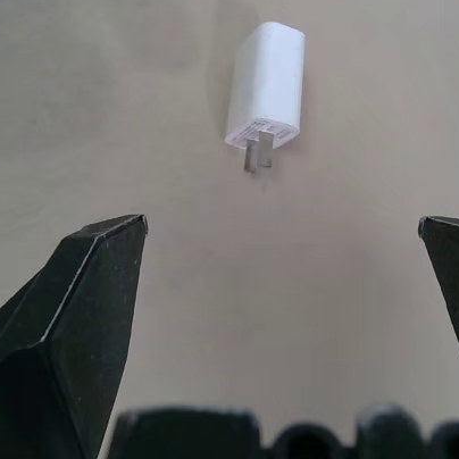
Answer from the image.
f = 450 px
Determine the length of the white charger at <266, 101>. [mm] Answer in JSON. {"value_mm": 63}
